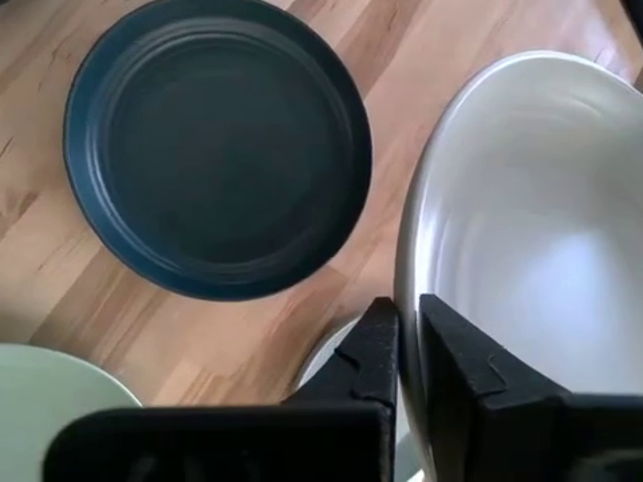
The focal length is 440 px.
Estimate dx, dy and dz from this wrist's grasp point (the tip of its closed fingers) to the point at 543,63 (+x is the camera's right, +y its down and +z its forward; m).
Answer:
(0.055, -0.080, 0.035)

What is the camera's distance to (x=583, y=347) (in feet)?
0.499

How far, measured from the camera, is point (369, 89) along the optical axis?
35.9cm

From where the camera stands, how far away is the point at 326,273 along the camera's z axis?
36.7 centimetres

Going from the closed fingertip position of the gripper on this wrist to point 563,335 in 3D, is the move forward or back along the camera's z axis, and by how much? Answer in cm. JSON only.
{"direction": "forward", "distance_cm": 4.4}

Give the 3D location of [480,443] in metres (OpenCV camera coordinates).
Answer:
(0.022, 0.028, 0.059)

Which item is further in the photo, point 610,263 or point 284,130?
point 284,130

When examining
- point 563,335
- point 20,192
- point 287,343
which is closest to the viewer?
point 563,335

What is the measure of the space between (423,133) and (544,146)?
0.242 metres

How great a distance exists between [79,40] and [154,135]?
0.066 metres

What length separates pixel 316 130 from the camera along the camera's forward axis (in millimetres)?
331

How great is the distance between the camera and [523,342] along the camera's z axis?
14.3 centimetres

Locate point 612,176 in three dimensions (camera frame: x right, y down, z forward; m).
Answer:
(0.122, -0.027, 0.169)

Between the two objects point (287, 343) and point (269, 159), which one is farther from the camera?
point (287, 343)

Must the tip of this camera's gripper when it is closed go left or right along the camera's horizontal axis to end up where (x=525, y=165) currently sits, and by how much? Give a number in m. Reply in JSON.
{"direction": "right", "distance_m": 0.053}

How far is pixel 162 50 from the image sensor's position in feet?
0.904

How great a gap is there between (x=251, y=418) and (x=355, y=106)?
12.24 inches

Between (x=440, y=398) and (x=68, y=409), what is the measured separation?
0.960ft

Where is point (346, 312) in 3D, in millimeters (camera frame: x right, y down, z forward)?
(23, 63, 382)

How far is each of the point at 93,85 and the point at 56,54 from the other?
3.6cm

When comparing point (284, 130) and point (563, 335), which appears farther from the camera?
point (284, 130)

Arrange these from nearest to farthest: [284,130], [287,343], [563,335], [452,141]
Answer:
[452,141], [563,335], [284,130], [287,343]

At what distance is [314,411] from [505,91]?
0.440 ft

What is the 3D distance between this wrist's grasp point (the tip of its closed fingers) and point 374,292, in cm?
28.7

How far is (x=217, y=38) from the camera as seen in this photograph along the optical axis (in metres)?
0.287

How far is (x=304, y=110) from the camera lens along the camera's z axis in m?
0.324

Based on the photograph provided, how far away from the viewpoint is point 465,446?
0.212 feet
